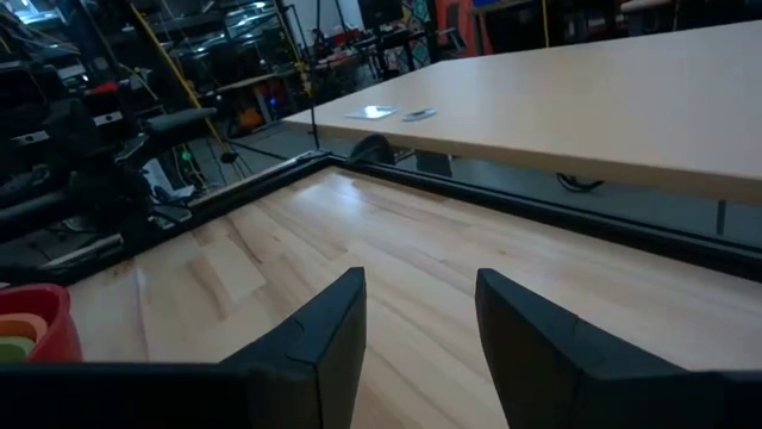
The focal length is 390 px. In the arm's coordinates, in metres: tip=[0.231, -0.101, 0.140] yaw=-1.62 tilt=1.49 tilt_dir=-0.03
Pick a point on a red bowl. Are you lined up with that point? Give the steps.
Red bowl: at (41, 299)
Spot straight below the gripper: below the image
Error right in the image ≈ -0.293 m
Error up in the image ≈ 0.146 m
Image right, in the arm's axes = (cos(yaw), sin(yaw)) = (cos(-1.62), sin(-1.62)) = (-0.049, -0.999)
Image up, in the arm's axes = (-sin(yaw), cos(yaw)) = (0.999, -0.049)
Move = error right × image right + error up × image up = -0.293 × (-0.049, -0.999) + 0.146 × (0.999, -0.049) = (0.160, 0.286) m
New position = tip + move = (0.231, -0.101) + (0.160, 0.286) = (0.391, 0.185) m
Distance to move = √(0.160² + 0.286²) = 0.328 m
Lined up (within 0.02 m)? 0.328 ≥ 0.02, so no
